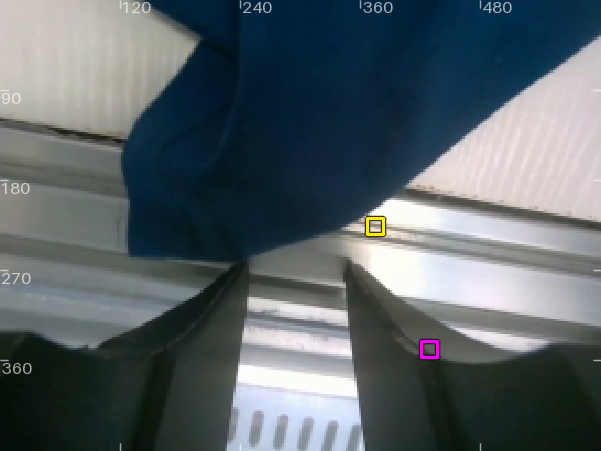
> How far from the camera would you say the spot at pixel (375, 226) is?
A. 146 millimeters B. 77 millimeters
A
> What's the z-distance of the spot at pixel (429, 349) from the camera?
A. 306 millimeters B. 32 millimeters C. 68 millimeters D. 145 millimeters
C
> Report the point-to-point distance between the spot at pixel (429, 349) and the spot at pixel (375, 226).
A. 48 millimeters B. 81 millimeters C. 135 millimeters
B
